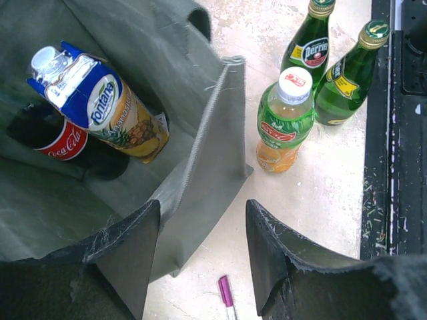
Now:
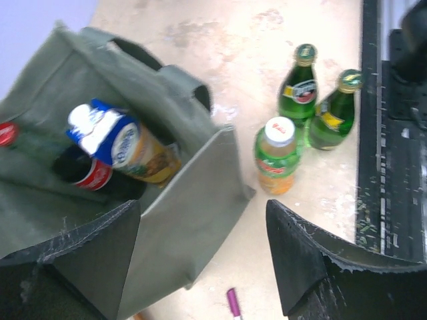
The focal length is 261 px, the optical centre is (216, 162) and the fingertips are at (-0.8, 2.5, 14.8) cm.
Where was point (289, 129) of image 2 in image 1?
[307, 81]
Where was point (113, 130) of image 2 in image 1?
[87, 80]
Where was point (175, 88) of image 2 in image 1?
[167, 10]
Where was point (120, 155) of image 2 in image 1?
[97, 114]
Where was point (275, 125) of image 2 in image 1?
[289, 76]
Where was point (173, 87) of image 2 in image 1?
[164, 10]
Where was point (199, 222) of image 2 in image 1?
[190, 199]
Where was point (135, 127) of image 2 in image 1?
[114, 80]
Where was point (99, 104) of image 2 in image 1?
[68, 47]
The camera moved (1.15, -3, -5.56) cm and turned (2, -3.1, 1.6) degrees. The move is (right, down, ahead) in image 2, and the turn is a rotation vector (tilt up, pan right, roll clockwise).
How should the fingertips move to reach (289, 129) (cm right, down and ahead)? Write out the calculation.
Match in image 1: (307, 81)
Lens distortion: small
Corrected for the turn = (307, 81) rotated by (-2, 3.1, -1.6) degrees = (320, 87)
Parallax in y = 87 - 129 = -42 px
Pixels from centre = 87 - 162 = -75 px
Depth = (focal length * move down - pixels from centre * move ahead) / parallax = (261 * (-3) - (-75) * (-5.56)) / (-42) = (-783 - 417) / (-42) = -1200 / (-42) = 28.6 cm
Right of the camera = (x - centre x) * depth / focal length = (289 - 216) * 28.6 / 261 = 8.0 cm
Down from the camera = (y - centre y) * depth / focal length = (129 - 162) * 28.6 / 261 = -3.6 cm
Offset = (right, down, depth) - fingertips = (8.0, -3.6, 28.6) - (-0.8, 2.5, 14.8) = (8.8, -6.1, 13.8) cm
Is that point where the fingertips would close? no
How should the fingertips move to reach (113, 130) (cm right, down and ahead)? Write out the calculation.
Match in image 1: (87, 80)
Lens distortion: small
Corrected for the turn = (87, 80) rotated by (-2, 3.1, -1.6) degrees = (103, 95)
Parallax in y = 95 - 130 = -35 px
Pixels from centre = 95 - 162 = -67 px
Depth = (focal length * move down - pixels from centre * move ahead) / parallax = (261 * (-3) - (-67) * (-5.56)) / (-35) = (-783 - 372.52) / (-35) = -1155.52 / (-35) = 33.0 cm
Right of the camera ≈ -13.3 cm
Down from the camera ≈ -4.1 cm
Offset = (right, down, depth) - fingertips = (-13.3, -4.1, 33.0) - (-0.8, 2.5, 14.8) = (-12.5, -6.6, 18.2) cm
Is that point where the fingertips would close? no
